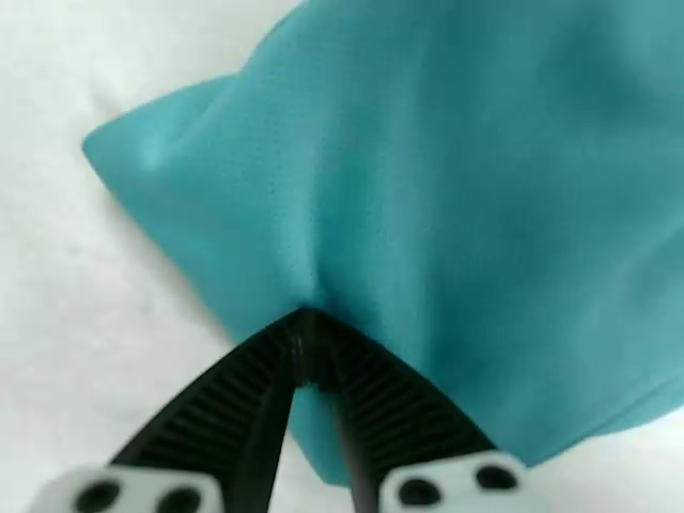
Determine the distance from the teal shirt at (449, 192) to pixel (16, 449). about 14.9 centimetres
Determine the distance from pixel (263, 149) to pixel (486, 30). about 6.5 centimetres
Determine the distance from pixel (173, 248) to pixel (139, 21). about 6.0 centimetres
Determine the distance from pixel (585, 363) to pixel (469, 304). about 3.5 centimetres
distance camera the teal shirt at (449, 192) about 13.2 centimetres
